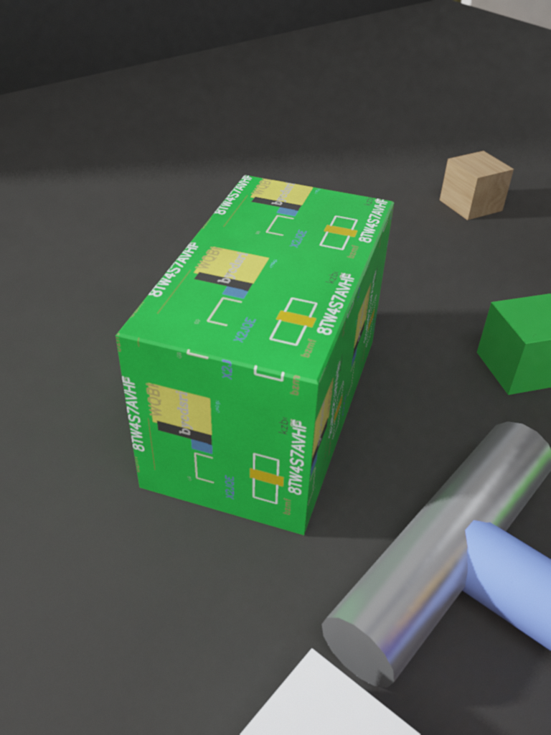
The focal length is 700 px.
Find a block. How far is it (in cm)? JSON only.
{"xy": [519, 343], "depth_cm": 30.4}
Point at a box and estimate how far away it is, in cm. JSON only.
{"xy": [255, 349], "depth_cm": 21.8}
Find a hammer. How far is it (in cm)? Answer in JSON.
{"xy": [452, 561], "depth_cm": 22.4}
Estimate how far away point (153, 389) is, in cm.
23.3
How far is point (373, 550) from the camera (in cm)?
25.5
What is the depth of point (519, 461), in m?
0.255
